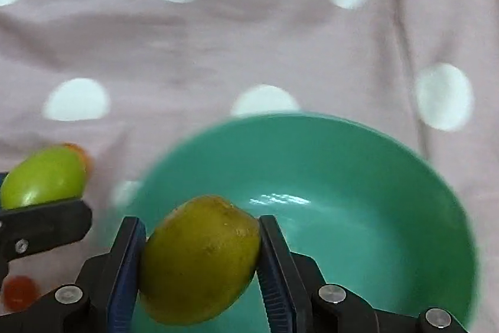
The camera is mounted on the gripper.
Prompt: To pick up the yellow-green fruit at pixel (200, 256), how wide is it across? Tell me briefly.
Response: roughly 3.2 cm

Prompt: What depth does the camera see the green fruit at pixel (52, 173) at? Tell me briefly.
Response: About 13.8 cm from the camera.

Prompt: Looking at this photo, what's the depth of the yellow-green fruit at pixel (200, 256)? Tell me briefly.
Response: I'd say 9.7 cm.

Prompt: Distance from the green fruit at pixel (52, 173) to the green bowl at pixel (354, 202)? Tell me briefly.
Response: Roughly 21.4 cm.

